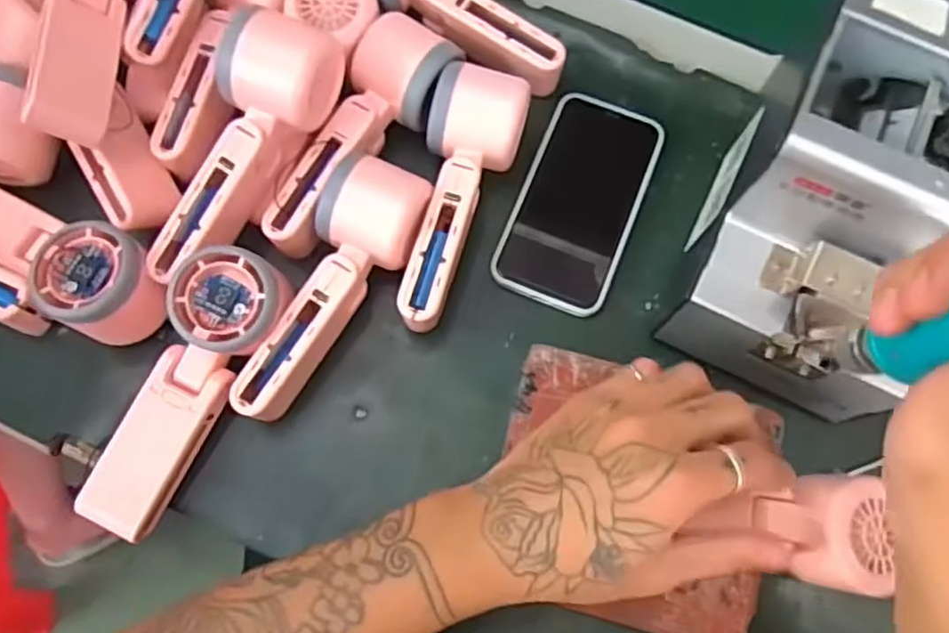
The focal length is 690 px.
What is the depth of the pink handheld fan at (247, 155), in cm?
40.4
